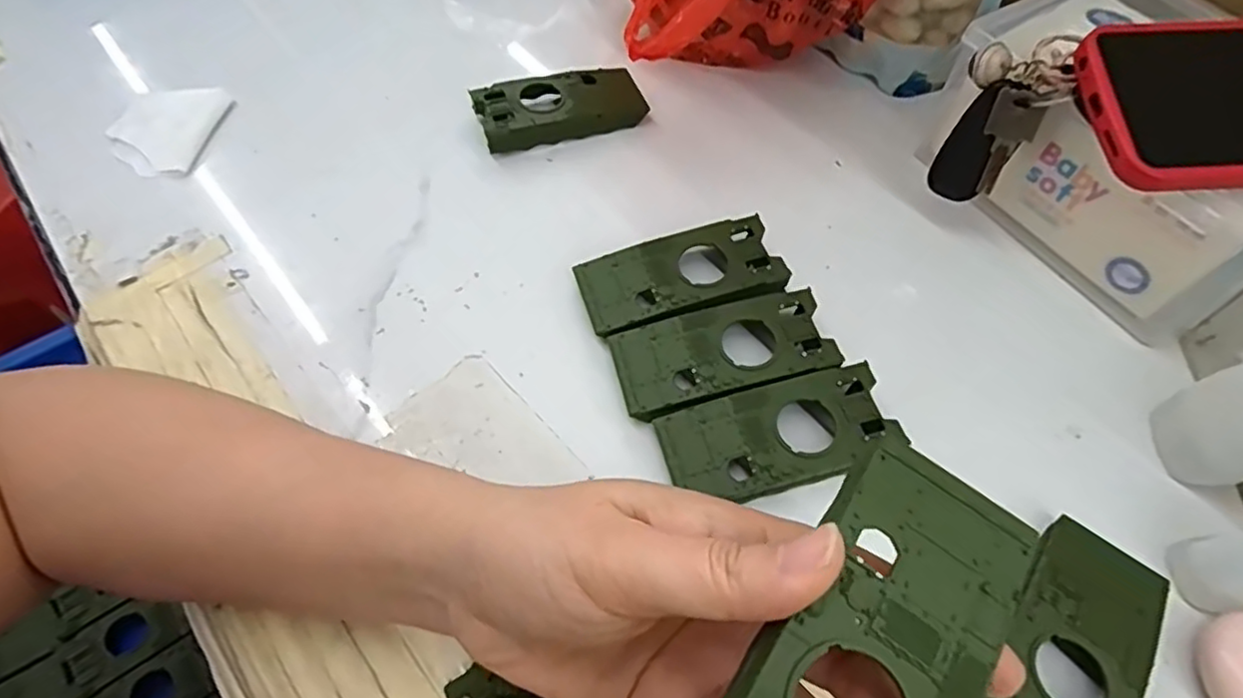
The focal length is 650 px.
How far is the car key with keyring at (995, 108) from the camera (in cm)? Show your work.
Edges: (1080, 36), (933, 192)
Actual span ≈ 11.0 cm
Apparent span = sqrt((1080 - 933)^2 + (192 - 36)^2) = 214 px
Depth = focal length * actual span / apparent span = 650 * 11.0 / 214 = 33.4 cm
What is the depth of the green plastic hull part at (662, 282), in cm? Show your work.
Edges: (589, 314), (784, 263)
Actual span ≈ 10.7 cm
Apparent span = sqrt((784 - 589)^2 + (314 - 263)^2) = 202 px
Depth = focal length * actual span / apparent span = 650 * 10.7 / 202 = 34.4 cm
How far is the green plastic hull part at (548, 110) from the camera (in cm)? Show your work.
Edges: (479, 122), (639, 88)
Actual span ≈ 10.3 cm
Apparent span = sqrt((639 - 479)^2 + (122 - 88)^2) = 164 px
Depth = focal length * actual span / apparent span = 650 * 10.3 / 164 = 40.8 cm
